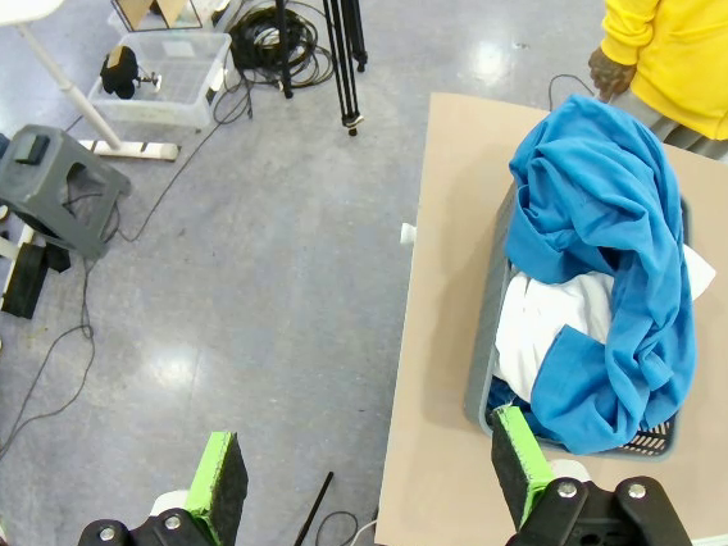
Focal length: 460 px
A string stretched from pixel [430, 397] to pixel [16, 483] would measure 1.71 metres.
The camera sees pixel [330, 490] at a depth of 1.28 metres.
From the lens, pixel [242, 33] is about 1.71 metres away.
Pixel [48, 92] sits 1.79 metres from the camera.
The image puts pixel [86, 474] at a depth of 1.28 metres.
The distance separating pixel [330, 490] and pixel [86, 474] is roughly 0.86 metres.
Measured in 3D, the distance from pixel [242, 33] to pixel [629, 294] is 1.83 metres.
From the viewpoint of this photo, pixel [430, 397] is 0.51 metres away.
